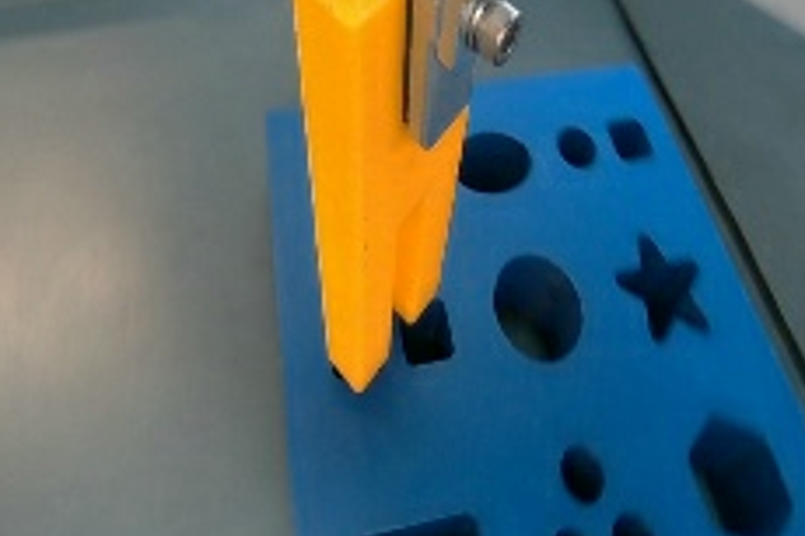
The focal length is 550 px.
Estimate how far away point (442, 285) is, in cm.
26.3
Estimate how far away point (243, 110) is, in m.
0.370
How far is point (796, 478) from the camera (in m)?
0.231
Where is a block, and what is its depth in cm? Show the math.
Location: (603, 432)
Endpoints: (283, 380), (772, 347)
Apparent span = √((772 - 283)² + (380 - 347)²) = 490 px
Actual span ≈ 23.0 cm
Distance from the camera = focal length × actual span / apparent span = 550 × 23.0 / 490 = 25.8 cm
